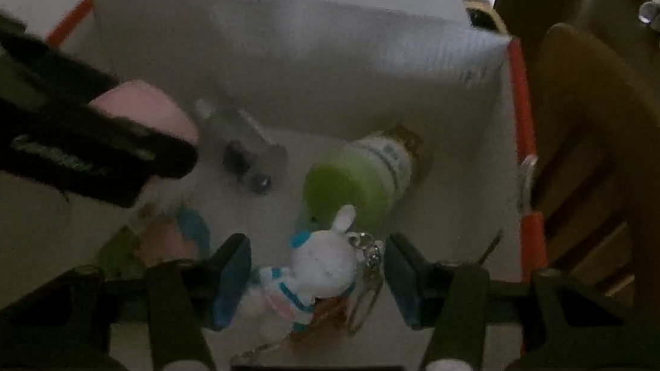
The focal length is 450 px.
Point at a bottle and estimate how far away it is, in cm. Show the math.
Location: (237, 143)
Opposite edges: (196, 105), (279, 181)
Size in the image = sqrt((279 - 196)^2 + (181 - 105)^2) = 113 px
Physical size ≈ 7.1 cm
Depth = focal length * physical size / size in the image = 450 * 7.1 / 113 = 28.3 cm
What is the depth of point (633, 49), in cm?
155.5
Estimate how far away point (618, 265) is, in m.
0.304
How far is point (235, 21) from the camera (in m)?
0.255
